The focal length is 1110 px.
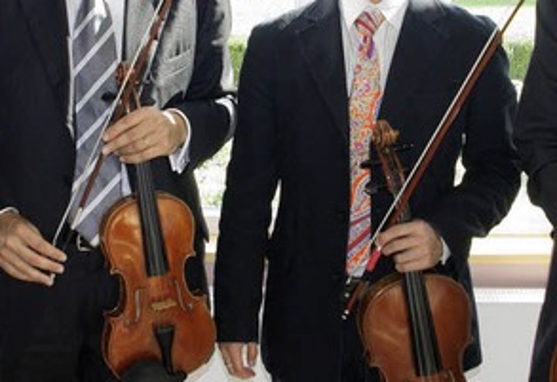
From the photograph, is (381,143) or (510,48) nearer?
(381,143)

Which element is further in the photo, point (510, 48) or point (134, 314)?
point (510, 48)

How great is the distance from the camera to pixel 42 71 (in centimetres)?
202

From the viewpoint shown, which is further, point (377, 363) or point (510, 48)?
point (510, 48)

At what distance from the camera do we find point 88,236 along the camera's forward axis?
80.5 inches

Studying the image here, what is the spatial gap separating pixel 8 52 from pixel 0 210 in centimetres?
29

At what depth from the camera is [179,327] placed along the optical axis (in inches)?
76.9

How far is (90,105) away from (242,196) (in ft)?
1.07

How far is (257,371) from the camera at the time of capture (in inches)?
118

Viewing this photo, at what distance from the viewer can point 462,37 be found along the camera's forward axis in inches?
79.2

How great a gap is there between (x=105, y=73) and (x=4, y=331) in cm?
52

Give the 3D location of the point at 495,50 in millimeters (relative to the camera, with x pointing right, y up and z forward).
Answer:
(372, 242, 1907)

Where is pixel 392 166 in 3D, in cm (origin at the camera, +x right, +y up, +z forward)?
(19, 4, 188)

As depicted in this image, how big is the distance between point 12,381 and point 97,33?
0.67m

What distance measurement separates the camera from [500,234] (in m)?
3.15

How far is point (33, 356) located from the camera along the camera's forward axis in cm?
207

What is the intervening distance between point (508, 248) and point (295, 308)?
3.81ft

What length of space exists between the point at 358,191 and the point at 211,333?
14.4 inches

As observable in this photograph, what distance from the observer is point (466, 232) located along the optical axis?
194cm

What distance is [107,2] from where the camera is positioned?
2064mm

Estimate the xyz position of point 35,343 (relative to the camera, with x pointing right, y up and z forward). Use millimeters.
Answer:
(-449, -280, 2067)
